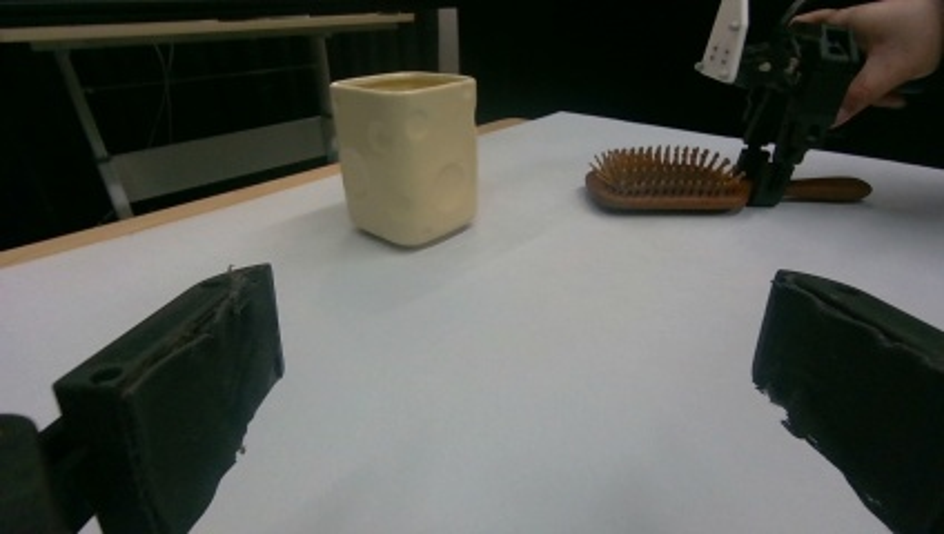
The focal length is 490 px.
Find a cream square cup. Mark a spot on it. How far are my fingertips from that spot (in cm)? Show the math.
Where the fingertips would meet: pixel (513, 299), depth ~ 11.4 cm
Cream square cup: pixel (404, 112), depth ~ 29.8 cm
Ahead = object depth - fingertip depth = 29.8 - 11.4 = 18.4 cm
Right of the fingertips ~ -5.2 cm
Down from the fingertips ~ -10.3 cm
Total distance = sqrt(ahead**2 + right**2 + down**2) = sqrt(18.4**2 + (-5.2)**2 + (-10.3)**2) = 21.7 cm
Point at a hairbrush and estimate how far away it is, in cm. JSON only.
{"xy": [680, 179], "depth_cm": 39.9}
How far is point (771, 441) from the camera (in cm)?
19.5
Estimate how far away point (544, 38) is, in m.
1.336
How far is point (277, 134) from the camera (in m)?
1.739
